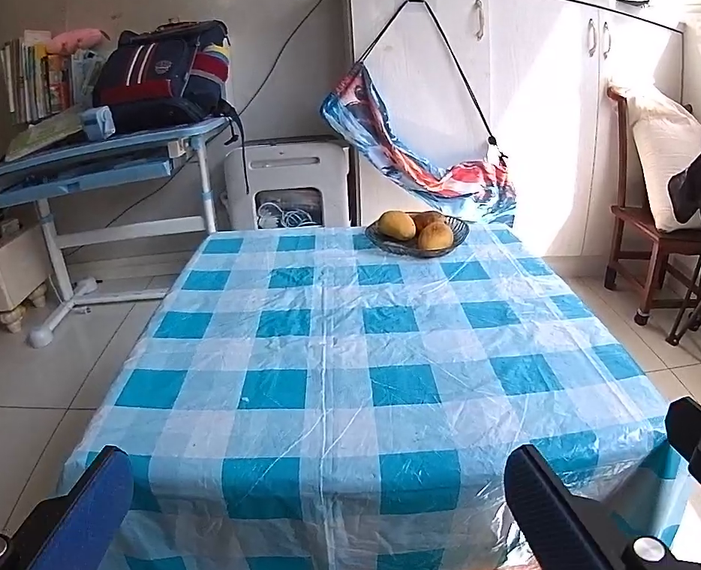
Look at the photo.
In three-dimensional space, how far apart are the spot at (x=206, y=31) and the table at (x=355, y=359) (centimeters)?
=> Approximately 105.1 cm
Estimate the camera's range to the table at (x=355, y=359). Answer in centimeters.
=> Approximately 41.8 cm
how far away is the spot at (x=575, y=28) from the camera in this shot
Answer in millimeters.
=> Approximately 1160 mm
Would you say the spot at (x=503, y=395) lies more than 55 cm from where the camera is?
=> No
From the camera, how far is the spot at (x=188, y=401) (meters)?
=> Approximately 0.359 m
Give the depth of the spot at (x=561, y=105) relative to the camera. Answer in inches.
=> Approximately 50.1 in
